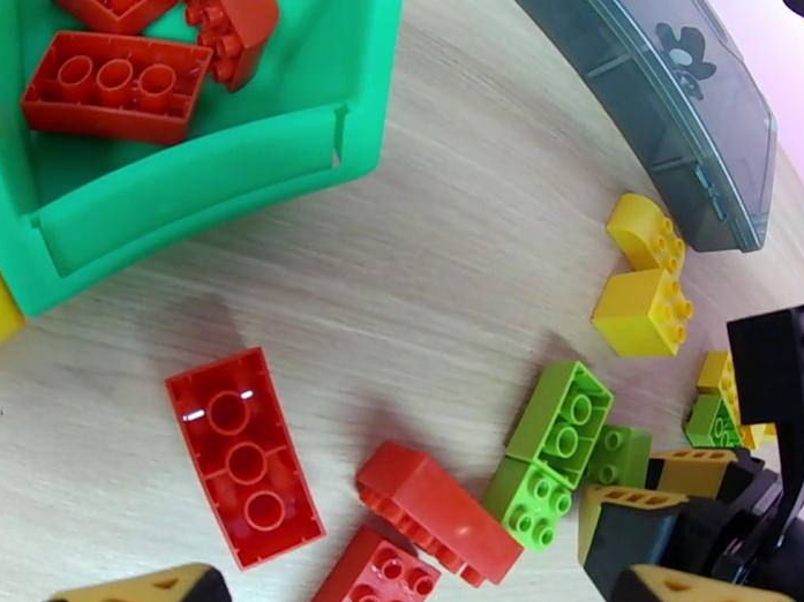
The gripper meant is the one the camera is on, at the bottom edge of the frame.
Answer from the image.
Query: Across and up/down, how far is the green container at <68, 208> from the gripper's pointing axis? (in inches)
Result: Move the gripper 3.5 in to the left and 3.0 in up.
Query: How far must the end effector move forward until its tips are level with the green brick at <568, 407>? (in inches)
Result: Around 4.4 in forward.
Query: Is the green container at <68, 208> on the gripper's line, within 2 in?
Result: no
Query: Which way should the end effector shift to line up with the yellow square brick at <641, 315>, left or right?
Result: My answer: right.
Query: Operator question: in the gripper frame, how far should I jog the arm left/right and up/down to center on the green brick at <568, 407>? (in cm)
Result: To center the green brick at <568, 407> on the tool axis, the gripper moves 6.4 cm to the right and 2.8 cm down.
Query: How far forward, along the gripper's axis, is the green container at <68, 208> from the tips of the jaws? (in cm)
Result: That'd be 4.0 cm.
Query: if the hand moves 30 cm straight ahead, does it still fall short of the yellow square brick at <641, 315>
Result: no
